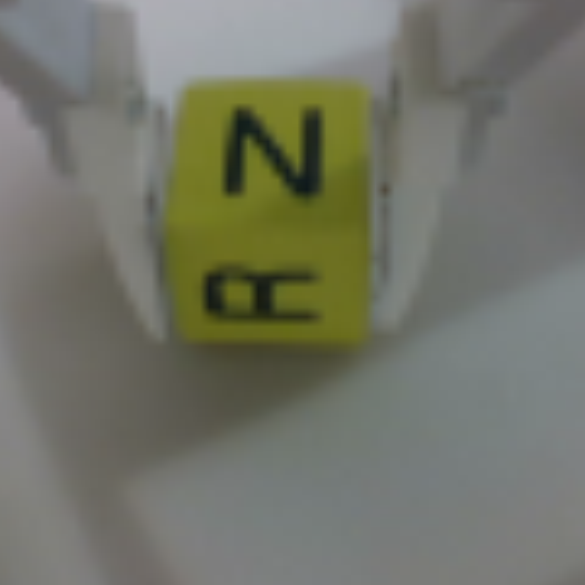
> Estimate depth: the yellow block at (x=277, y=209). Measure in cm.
Roughly 16.4cm
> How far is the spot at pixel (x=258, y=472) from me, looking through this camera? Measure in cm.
Roughly 17.0cm
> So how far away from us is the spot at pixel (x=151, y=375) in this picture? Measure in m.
Roughly 0.179m
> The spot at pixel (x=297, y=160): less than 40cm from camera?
Yes
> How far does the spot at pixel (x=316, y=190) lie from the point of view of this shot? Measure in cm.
Roughly 16.5cm
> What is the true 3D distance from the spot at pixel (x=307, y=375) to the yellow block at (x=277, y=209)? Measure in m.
Roughly 0.033m
